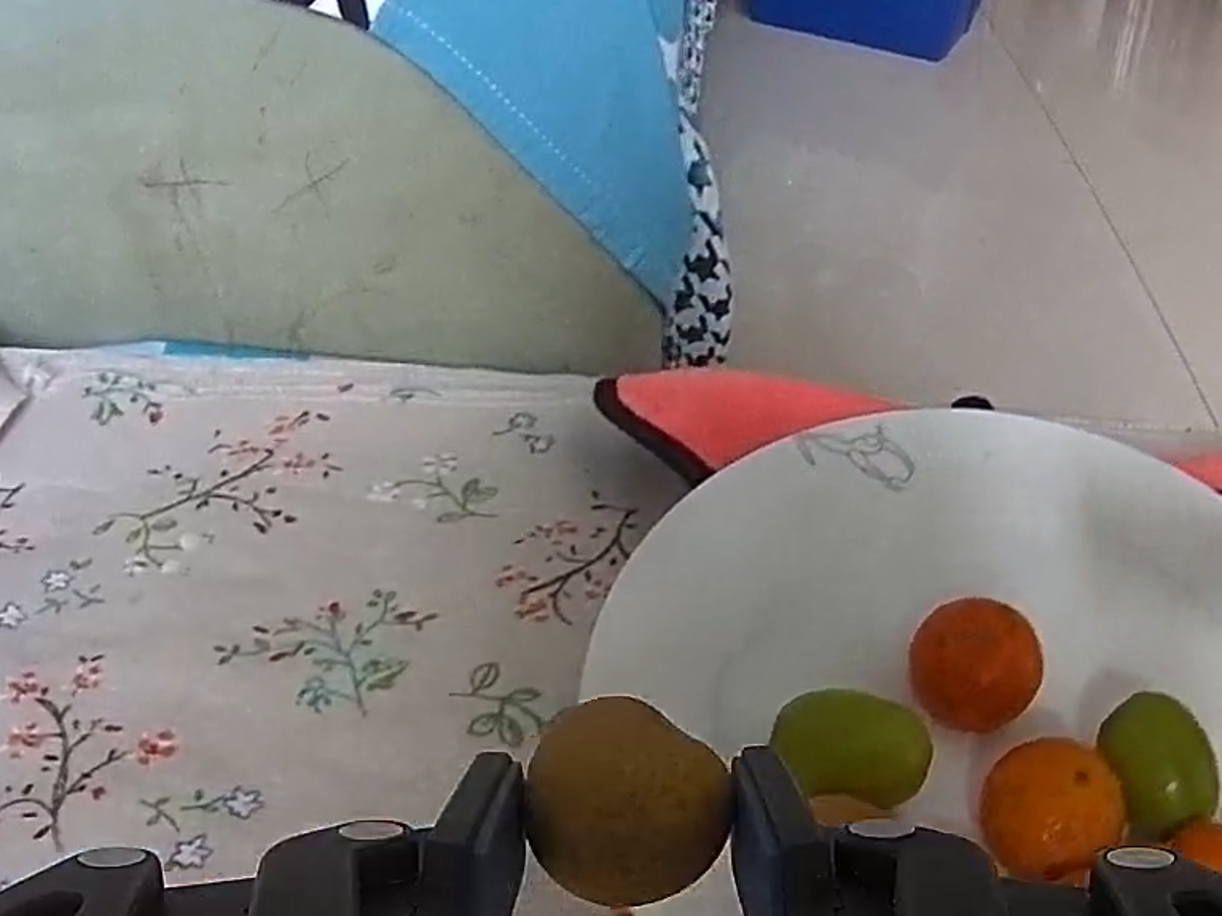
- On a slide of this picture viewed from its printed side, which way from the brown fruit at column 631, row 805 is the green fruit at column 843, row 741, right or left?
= right
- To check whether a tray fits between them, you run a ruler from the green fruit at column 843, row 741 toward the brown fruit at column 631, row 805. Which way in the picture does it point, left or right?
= left
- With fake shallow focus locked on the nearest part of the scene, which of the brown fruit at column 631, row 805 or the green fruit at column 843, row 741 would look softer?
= the green fruit
